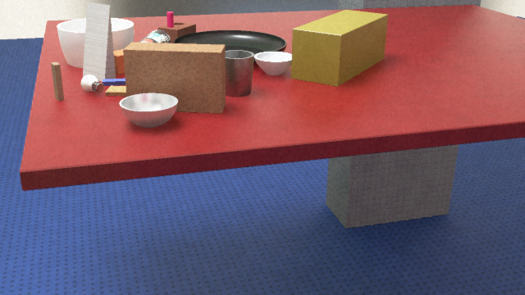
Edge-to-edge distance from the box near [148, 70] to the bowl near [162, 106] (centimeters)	1.2 centimeters
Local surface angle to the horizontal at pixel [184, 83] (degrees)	90°
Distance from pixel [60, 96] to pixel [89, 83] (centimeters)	5.7 centimeters
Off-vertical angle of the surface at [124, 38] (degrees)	5°
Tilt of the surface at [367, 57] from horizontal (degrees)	90°
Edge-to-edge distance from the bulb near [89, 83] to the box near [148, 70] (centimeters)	6.6 centimeters
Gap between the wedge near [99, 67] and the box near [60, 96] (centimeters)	11.2 centimeters
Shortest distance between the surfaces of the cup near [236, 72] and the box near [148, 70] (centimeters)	3.4 centimeters
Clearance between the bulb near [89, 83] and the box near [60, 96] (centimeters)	4.2 centimeters
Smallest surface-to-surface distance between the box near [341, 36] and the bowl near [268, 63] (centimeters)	0.5 centimeters
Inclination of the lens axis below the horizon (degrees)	23°
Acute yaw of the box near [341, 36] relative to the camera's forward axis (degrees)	30°
